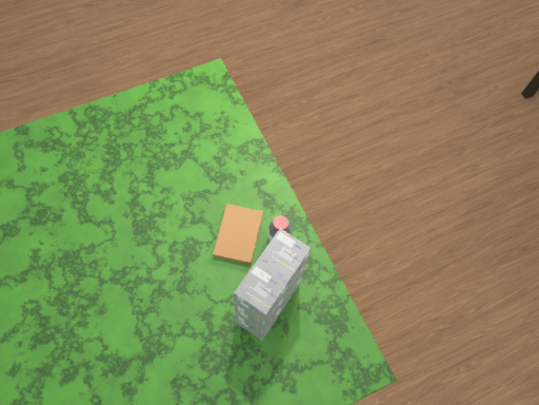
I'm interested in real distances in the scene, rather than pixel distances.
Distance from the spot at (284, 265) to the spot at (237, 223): 27 cm
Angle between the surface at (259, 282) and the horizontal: 0 deg
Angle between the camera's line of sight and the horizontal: 64 deg
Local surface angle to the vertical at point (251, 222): 90 deg
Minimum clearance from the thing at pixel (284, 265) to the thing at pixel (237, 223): 4 cm
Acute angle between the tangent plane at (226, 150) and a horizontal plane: 0 deg
